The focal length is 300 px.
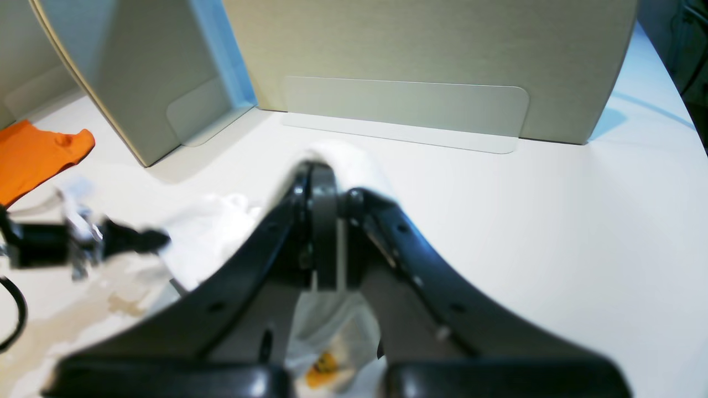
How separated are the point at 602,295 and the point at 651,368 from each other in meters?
0.08

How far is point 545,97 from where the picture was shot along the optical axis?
51.9 centimetres

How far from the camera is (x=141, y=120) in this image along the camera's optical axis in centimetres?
63.2

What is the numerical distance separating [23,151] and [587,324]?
1254 mm

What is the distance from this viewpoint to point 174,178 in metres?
0.63

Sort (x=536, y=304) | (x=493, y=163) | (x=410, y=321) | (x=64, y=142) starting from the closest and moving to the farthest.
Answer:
(x=410, y=321), (x=536, y=304), (x=493, y=163), (x=64, y=142)

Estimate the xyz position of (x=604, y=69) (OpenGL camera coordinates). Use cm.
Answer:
(38.3, 19.7, -45.7)

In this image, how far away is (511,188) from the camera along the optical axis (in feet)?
1.65

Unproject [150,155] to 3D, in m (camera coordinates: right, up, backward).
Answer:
(-0.447, 0.097, -0.668)

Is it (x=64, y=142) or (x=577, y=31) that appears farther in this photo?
(x=64, y=142)

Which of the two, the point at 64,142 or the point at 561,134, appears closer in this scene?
the point at 561,134

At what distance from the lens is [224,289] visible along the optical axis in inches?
2.45

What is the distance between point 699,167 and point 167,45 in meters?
1.01

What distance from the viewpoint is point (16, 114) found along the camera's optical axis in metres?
0.98

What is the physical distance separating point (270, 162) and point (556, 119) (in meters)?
0.55

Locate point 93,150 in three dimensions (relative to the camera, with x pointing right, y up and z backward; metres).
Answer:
(-0.648, 0.122, -0.751)

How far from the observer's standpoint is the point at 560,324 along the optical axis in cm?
34.7

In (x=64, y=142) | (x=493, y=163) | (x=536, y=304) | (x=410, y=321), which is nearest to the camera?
(x=410, y=321)

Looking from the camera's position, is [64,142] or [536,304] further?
[64,142]

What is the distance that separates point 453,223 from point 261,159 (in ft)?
1.35

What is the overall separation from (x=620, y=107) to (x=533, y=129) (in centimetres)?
24.6

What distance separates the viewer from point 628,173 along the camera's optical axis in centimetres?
49.7

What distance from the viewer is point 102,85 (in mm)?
554
